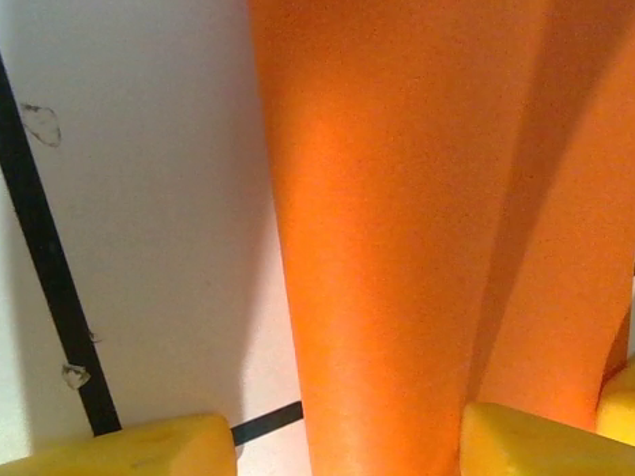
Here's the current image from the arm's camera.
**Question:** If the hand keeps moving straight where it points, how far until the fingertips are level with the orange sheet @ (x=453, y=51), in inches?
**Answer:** 0.7 in.

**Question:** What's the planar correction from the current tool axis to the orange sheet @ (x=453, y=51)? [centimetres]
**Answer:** 1.8 cm right, 6.0 cm up.

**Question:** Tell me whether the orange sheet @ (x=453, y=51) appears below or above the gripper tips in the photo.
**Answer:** Above.

